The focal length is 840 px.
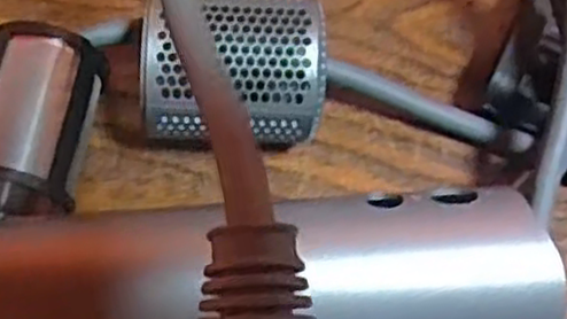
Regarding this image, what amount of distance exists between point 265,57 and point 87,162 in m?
0.059

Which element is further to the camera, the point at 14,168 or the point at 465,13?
the point at 465,13

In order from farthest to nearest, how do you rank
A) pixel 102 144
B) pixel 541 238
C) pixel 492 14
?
pixel 492 14, pixel 102 144, pixel 541 238

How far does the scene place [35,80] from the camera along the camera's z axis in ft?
0.670

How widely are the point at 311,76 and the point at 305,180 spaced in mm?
37

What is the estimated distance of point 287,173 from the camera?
231mm

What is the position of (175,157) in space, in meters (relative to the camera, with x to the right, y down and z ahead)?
(-0.030, 0.000, 0.232)

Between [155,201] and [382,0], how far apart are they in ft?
0.303

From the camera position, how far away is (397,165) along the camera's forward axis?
0.234m

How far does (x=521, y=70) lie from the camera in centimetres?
23.7

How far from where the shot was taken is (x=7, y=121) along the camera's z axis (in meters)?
0.199

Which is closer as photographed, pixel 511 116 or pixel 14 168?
pixel 14 168

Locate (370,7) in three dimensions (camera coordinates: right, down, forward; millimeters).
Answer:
(26, -45, 254)

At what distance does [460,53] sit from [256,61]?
7.5 cm

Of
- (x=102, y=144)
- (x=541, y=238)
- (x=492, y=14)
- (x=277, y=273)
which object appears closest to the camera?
(x=277, y=273)

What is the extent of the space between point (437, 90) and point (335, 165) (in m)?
0.039

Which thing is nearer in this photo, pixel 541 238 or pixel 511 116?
pixel 541 238

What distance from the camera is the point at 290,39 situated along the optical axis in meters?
0.205

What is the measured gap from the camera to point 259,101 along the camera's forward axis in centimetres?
20.6

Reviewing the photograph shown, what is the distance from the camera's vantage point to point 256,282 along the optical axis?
11.1 cm

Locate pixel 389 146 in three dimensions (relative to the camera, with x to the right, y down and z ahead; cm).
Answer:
(2.9, -0.4, 23.7)

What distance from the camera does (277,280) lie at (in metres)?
0.112
